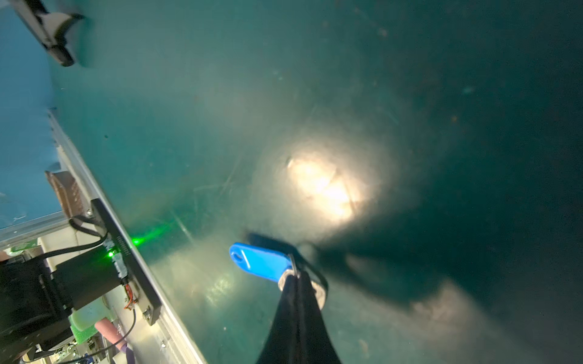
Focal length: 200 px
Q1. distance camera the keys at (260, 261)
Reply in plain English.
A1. The depth is 11.9cm.

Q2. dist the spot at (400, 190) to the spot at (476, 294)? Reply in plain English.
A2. The distance is about 3.9cm.

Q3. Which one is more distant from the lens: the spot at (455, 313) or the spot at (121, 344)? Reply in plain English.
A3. The spot at (121, 344) is further away.

